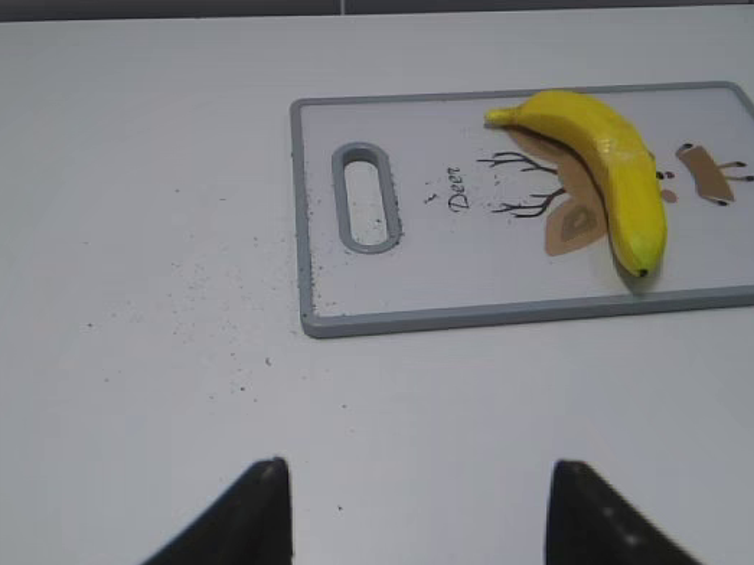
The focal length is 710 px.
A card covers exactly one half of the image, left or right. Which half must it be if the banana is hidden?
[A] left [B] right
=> B
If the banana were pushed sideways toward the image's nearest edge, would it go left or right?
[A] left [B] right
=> B
